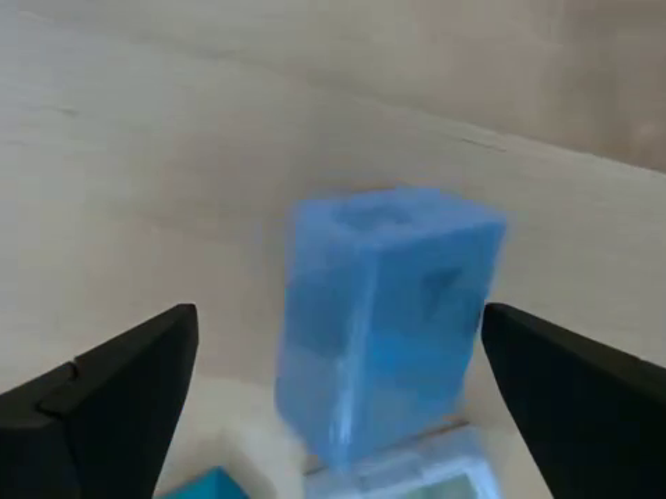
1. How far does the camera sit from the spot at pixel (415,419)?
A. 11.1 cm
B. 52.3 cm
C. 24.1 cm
A.
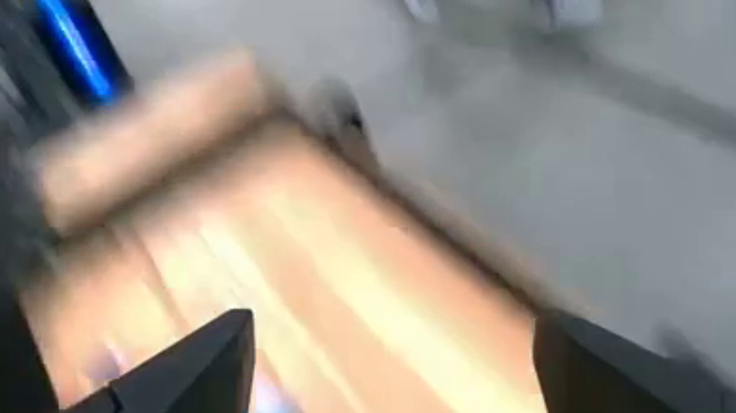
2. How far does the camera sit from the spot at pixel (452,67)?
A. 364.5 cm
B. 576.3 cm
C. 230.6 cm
C.
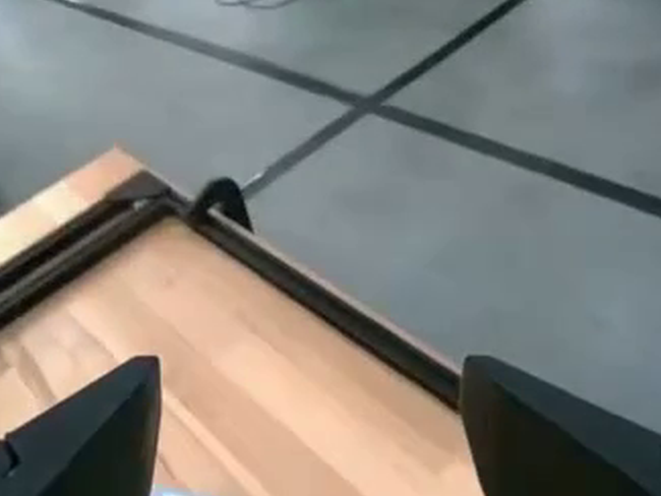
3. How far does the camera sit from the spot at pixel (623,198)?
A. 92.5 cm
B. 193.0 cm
B.
